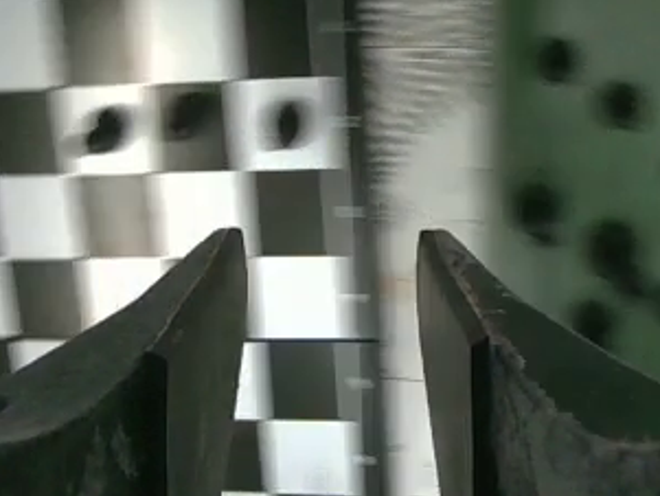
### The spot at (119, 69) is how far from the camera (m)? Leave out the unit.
0.288

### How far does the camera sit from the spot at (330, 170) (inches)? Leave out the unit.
11.5

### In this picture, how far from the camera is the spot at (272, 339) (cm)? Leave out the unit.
31.6

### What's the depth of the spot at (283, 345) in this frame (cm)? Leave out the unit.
31.7

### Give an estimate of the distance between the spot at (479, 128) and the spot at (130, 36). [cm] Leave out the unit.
12.3

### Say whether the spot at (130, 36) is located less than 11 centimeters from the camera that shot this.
No

